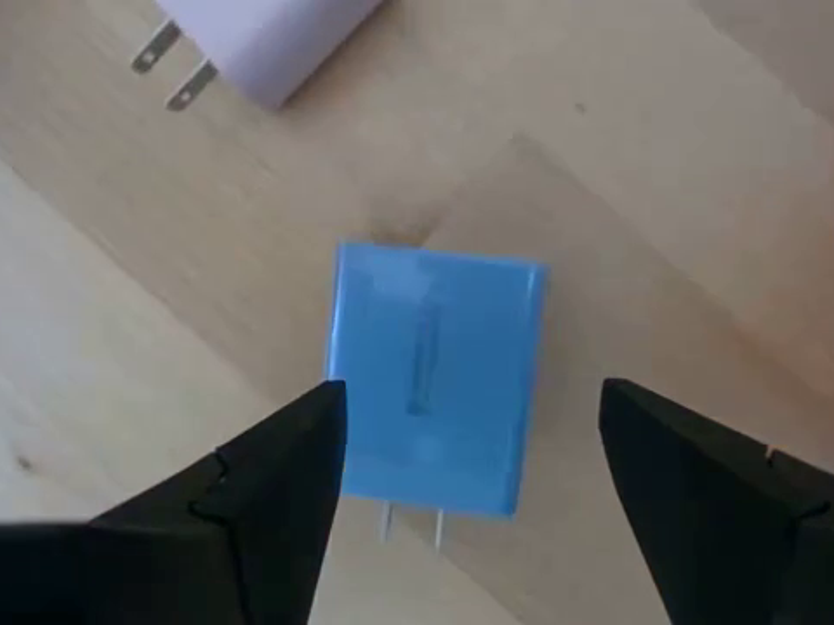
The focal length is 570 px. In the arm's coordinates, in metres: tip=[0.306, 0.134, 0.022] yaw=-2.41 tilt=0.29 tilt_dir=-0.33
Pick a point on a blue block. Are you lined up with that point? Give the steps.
Blue block: at (436, 375)
Where the gripper would land: (481, 406)
Error right in the picture ≈ -0.009 m
Error up in the picture ≈ 0.007 m
Picture right, in the arm's axes = (cos(yaw), sin(yaw)) = (cos(-2.41), sin(-2.41)) = (-0.744, -0.668)
Picture up, in the arm's axes = (-sin(yaw), cos(yaw)) = (0.668, -0.744)
Move = error right × picture right + error up × picture up = -0.009 × (-0.744, -0.668) + 0.007 × (0.668, -0.744) = (0.011, 0.001) m
Goal = tip + move = (0.306, 0.134) + (0.011, 0.001) = (0.317, 0.135) m
Length of the move = √(0.011² + 0.001²) = 0.011 m
Lined up (within 0.02 m)? 0.011 < 0.02, so yes
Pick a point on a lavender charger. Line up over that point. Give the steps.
Lavender charger: at (287, 39)
Where the gripper would land: (481, 406)
Error right in the picture ≈ -0.043 m
Error up in the picture ≈ 0.075 m
Picture right, in the arm's axes = (cos(yaw), sin(yaw)) = (cos(-2.41), sin(-2.41)) = (-0.744, -0.668)
Picture up, in the arm's axes = (-sin(yaw), cos(yaw)) = (0.668, -0.744)
Move = error right × picture right + error up × picture up = -0.043 × (-0.744, -0.668) + 0.075 × (0.668, -0.744) = (0.082, -0.027) m
Goal = tip + move = (0.306, 0.134) + (0.082, -0.027) = (0.388, 0.107) m
Length of the move = √(0.082² + (-0.027)²) = 0.086 m
Lined up before the move (within 0.02 m)? 0.086 ≥ 0.02, so no
